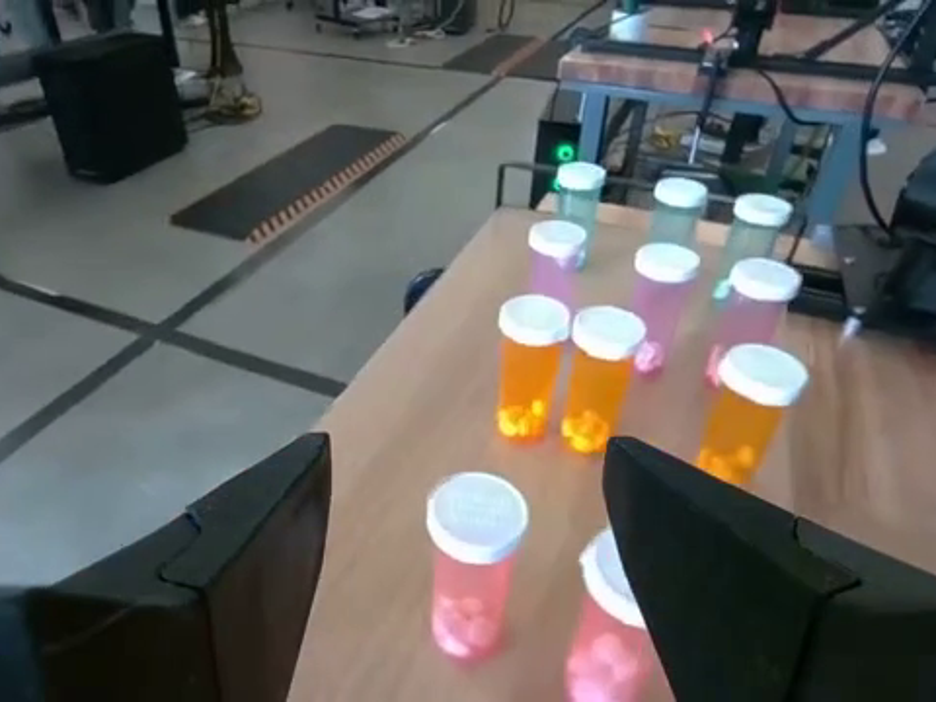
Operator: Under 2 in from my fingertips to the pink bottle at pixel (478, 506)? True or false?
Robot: False
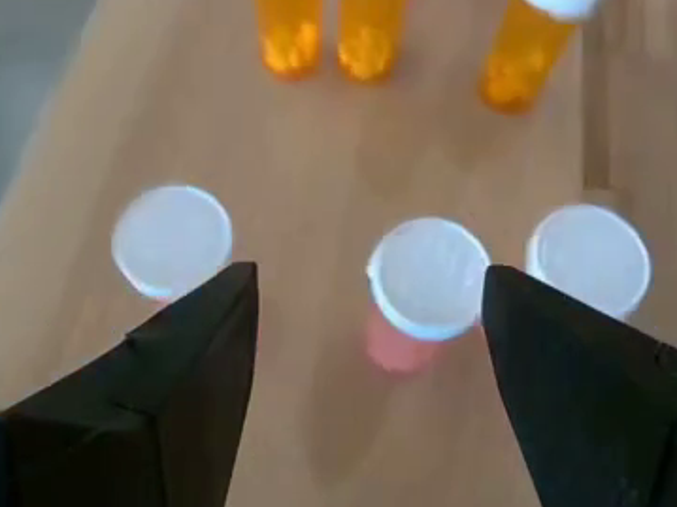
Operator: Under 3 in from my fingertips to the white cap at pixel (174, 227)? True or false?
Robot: True
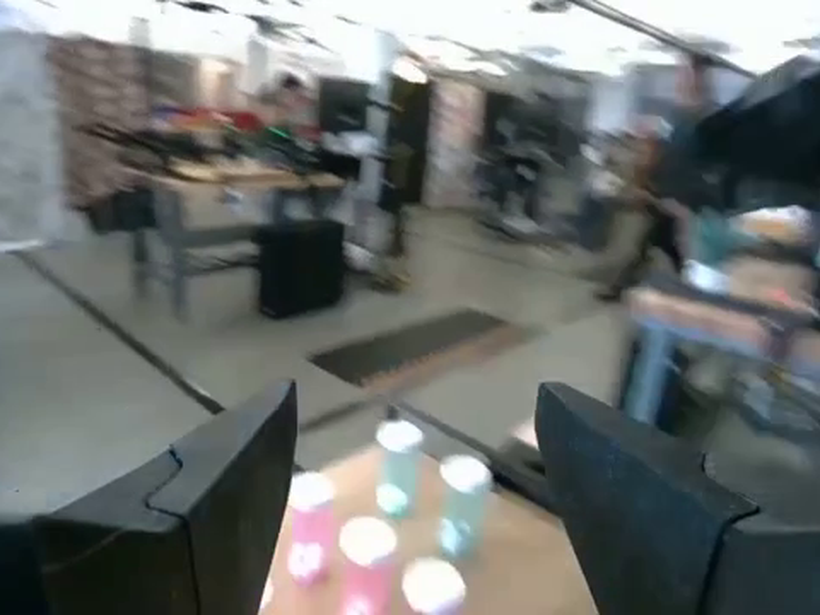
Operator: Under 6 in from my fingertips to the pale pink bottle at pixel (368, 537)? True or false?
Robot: False
